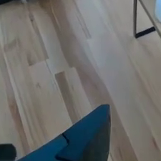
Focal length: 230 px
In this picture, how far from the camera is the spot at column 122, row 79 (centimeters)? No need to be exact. 47 cm
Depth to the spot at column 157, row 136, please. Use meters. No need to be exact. 0.42 m
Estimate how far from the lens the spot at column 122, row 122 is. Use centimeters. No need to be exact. 44 cm
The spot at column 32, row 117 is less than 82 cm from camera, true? yes
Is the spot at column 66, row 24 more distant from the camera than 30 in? no
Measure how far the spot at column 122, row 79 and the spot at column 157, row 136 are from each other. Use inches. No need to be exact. 5 in
